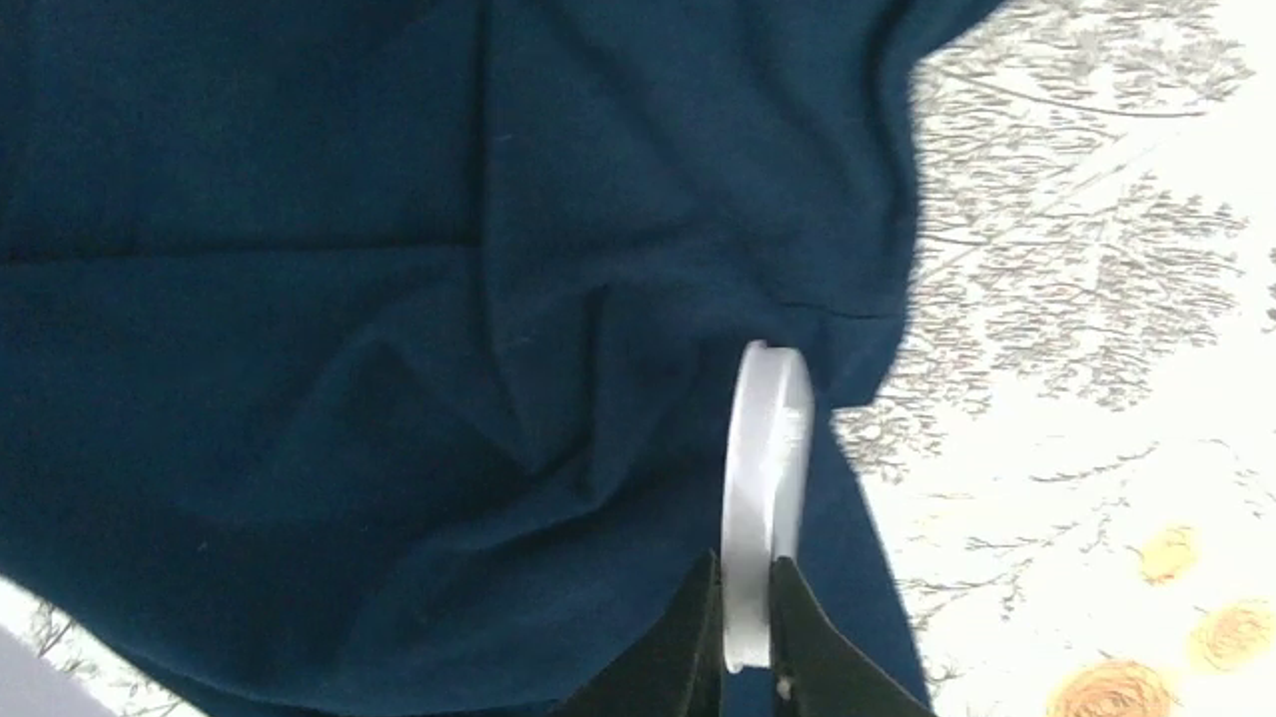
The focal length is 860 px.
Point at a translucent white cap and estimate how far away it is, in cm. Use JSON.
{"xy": [767, 460], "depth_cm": 13.8}
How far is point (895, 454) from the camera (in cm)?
22.0
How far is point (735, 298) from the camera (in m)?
0.167
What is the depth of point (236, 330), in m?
0.172
